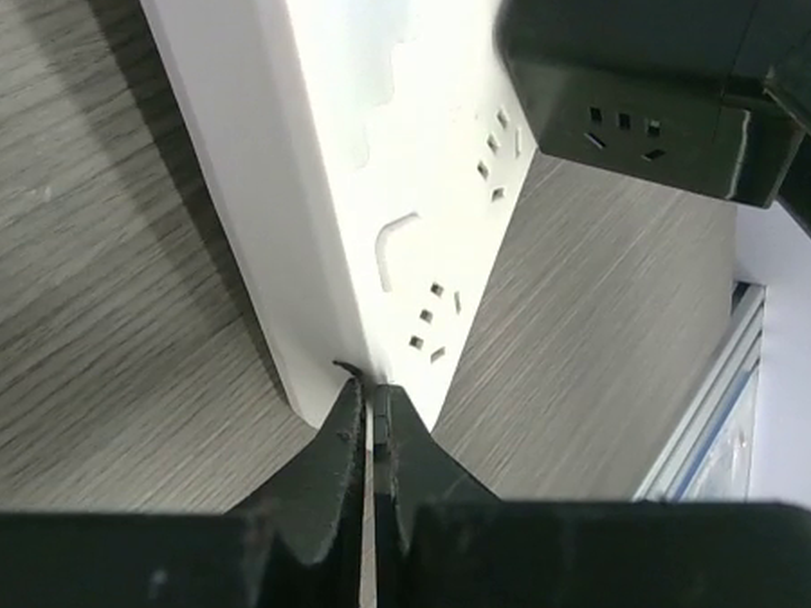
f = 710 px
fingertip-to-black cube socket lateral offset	right: 6 cm
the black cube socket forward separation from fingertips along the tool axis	5 cm
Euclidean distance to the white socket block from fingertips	8 cm
